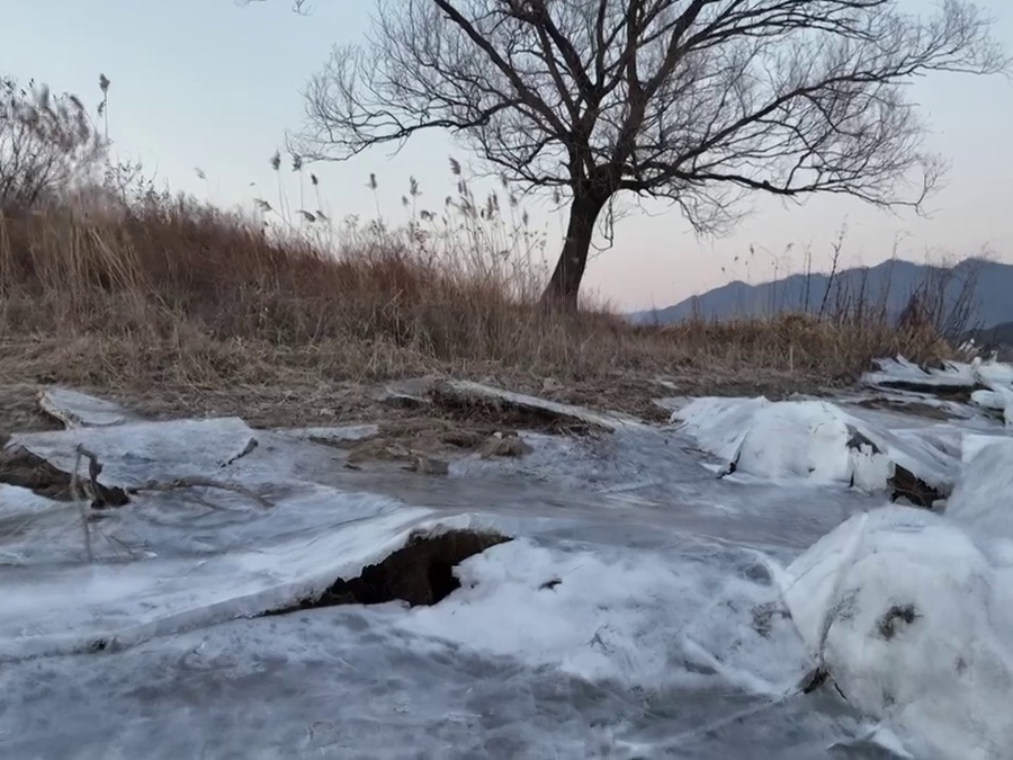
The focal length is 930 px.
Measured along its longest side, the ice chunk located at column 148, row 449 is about 97 centimetres.
